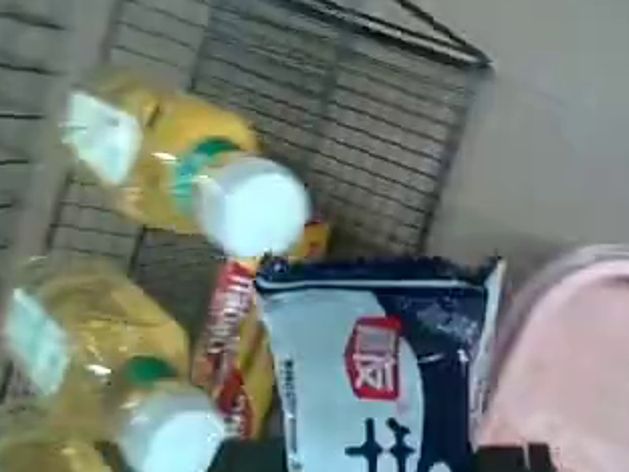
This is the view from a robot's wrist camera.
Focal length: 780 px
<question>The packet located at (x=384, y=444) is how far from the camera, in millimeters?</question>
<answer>118</answer>
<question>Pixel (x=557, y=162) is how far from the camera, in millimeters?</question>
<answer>531</answer>
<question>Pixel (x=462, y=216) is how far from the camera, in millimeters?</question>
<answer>552</answer>
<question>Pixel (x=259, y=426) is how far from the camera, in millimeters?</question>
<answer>577</answer>
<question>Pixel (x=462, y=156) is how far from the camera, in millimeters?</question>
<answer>548</answer>
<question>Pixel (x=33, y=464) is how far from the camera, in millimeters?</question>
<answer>418</answer>
